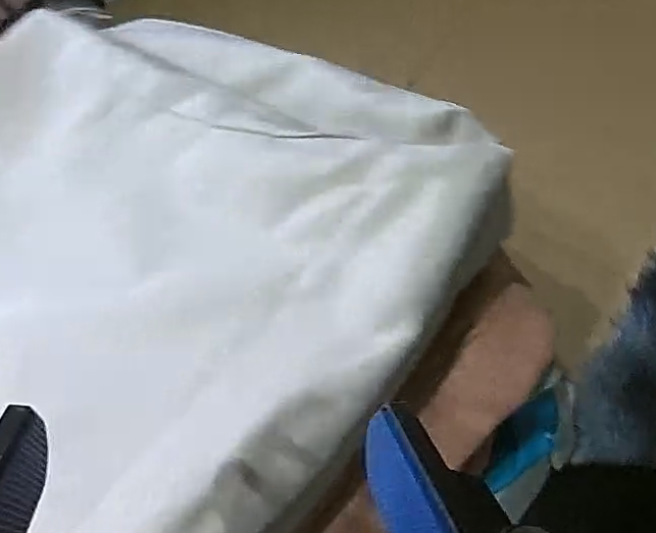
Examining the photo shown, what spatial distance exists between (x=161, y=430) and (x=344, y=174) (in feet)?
0.318

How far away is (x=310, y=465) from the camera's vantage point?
0.169m

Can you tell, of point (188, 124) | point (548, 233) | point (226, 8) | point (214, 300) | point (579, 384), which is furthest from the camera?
point (226, 8)

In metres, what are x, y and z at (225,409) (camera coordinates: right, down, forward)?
(-0.028, 0.041, 0.175)

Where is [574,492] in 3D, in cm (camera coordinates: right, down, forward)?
(21.8, 18.9, 48.8)

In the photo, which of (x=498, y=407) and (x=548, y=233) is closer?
(x=498, y=407)

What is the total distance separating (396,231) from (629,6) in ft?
2.610

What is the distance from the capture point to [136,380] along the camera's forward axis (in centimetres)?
18.9

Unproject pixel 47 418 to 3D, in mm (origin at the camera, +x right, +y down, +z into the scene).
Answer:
(-93, 52, 193)

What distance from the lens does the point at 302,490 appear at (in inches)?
6.69

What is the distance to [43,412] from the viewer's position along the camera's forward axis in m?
0.196

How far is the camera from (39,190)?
0.855ft

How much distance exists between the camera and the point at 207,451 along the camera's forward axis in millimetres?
169

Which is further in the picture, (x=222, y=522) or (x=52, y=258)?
(x=52, y=258)

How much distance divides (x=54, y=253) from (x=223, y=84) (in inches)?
3.79

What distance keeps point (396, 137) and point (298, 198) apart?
3.8 centimetres

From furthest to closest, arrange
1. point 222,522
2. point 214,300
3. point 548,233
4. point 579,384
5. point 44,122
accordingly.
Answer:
point 548,233
point 579,384
point 44,122
point 214,300
point 222,522

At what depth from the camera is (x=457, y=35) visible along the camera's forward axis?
2.869 ft

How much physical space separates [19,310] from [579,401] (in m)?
0.487

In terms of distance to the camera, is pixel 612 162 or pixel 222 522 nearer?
pixel 222 522

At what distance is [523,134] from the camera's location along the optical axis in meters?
0.753

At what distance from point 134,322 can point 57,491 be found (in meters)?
0.062

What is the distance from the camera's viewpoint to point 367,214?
0.624 ft
